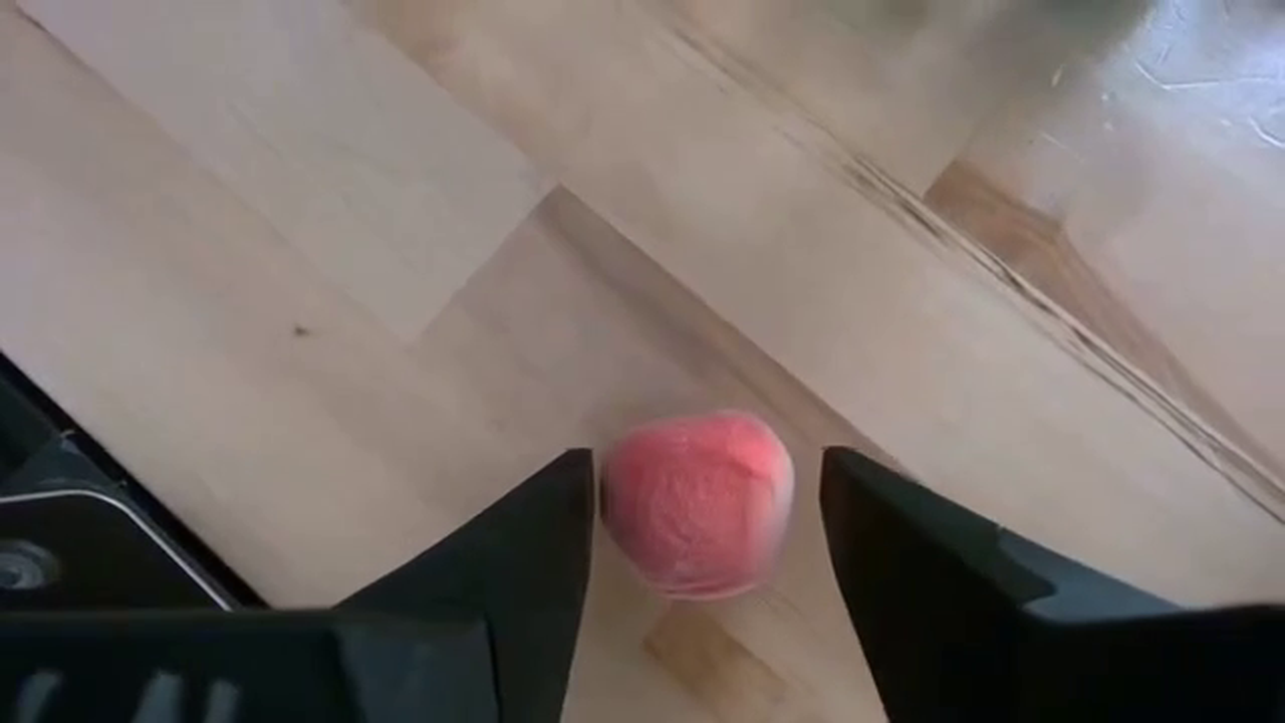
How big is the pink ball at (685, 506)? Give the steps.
Real size ≈ 2.8 cm
Opposite edges: (603, 506), (790, 506)
Size in pixels = 790 − 603 = 187 px
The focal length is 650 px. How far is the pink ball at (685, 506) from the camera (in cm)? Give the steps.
Distance from the camera = focal length × real size / size in pixels = 650 × 2.8 / 187 = 9.7 cm
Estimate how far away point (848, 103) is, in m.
0.131
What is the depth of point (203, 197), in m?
0.128
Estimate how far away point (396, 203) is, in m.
0.128
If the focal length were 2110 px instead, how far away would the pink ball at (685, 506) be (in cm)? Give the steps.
Distance from the camera = focal length × real size / size in pixels = 2110 × 2.8 / 187 = 31.6 cm
